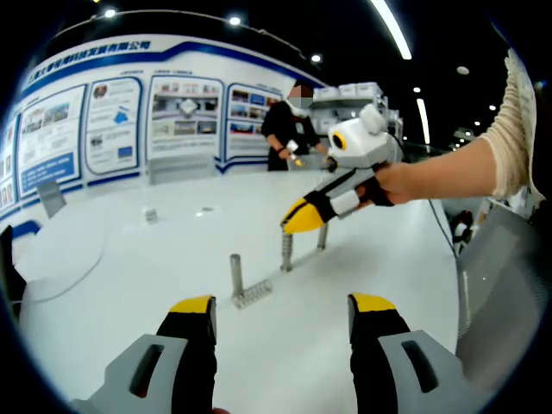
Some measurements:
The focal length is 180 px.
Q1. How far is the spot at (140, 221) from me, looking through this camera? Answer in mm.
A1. 378 millimeters

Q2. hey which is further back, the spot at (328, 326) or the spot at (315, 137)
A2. the spot at (315, 137)

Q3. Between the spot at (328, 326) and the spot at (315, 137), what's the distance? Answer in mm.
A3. 1622 millimeters

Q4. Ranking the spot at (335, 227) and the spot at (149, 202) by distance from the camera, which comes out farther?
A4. the spot at (149, 202)

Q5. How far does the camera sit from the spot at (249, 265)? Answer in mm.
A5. 269 millimeters

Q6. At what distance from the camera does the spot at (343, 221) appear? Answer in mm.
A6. 460 millimeters

